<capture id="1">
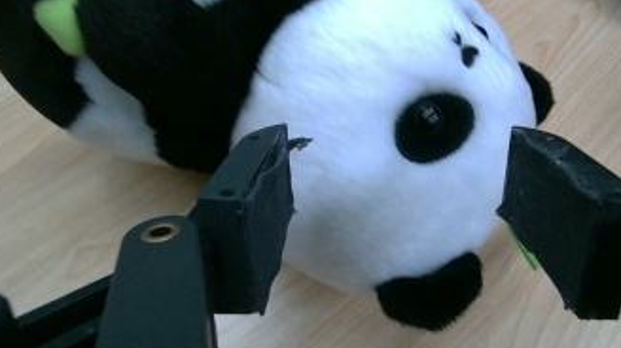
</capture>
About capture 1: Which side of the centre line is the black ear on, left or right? Right
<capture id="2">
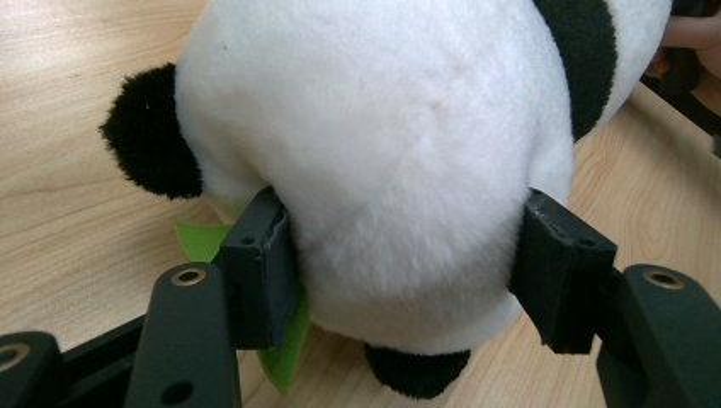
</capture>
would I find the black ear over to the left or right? Left
